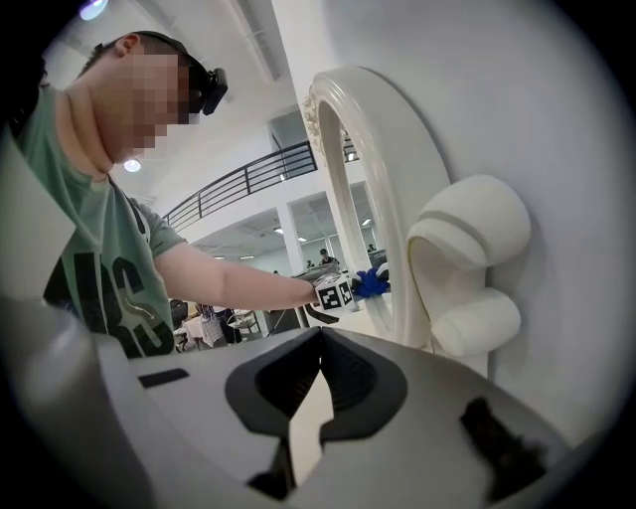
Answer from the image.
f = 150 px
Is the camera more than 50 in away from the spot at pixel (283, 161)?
Yes

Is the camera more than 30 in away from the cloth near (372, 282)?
No

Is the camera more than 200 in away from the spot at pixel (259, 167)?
No

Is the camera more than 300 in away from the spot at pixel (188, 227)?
No

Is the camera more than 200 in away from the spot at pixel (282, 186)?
No

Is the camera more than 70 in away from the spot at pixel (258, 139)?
Yes

